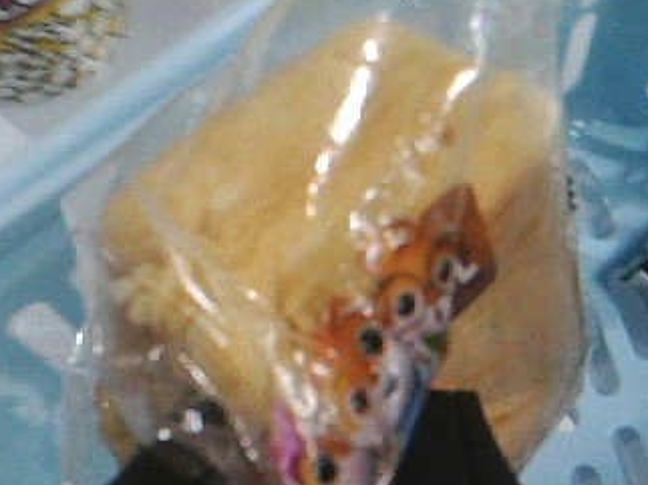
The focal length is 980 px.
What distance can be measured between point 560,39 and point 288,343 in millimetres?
291

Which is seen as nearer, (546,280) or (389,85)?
(389,85)

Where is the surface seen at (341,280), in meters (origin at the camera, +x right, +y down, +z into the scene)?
(0.002, 0.004, 0.100)

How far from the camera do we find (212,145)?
110 millimetres

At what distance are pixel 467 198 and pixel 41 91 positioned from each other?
0.357 m

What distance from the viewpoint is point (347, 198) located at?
105mm

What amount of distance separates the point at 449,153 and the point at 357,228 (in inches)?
0.69

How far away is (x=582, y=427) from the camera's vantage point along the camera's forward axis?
373mm

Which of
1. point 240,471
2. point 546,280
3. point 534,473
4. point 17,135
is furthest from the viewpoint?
point 17,135

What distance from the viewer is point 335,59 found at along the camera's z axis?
11.8cm

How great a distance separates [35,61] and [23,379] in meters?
0.190

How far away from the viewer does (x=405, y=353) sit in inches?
3.96

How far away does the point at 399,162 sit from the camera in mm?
110

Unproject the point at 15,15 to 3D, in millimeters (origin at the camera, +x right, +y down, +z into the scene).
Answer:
(-116, -86, 374)

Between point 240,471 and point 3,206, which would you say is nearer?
point 240,471

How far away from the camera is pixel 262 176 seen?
107 mm

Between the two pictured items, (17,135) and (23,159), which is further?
(17,135)

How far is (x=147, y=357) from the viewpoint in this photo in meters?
0.097

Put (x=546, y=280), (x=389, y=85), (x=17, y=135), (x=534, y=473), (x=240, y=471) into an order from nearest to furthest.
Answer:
(x=240, y=471)
(x=389, y=85)
(x=546, y=280)
(x=534, y=473)
(x=17, y=135)

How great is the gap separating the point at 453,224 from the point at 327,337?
24mm

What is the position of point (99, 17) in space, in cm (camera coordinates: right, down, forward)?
(-9.3, -9.4, 41.1)

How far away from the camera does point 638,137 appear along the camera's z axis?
0.413 metres
